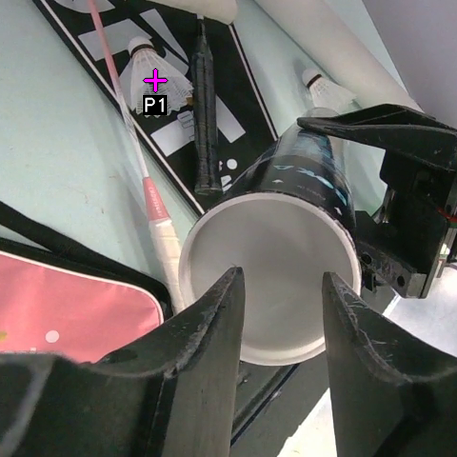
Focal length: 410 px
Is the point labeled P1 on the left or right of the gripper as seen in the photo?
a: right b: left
b

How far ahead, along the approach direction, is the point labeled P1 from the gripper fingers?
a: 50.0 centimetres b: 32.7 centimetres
b

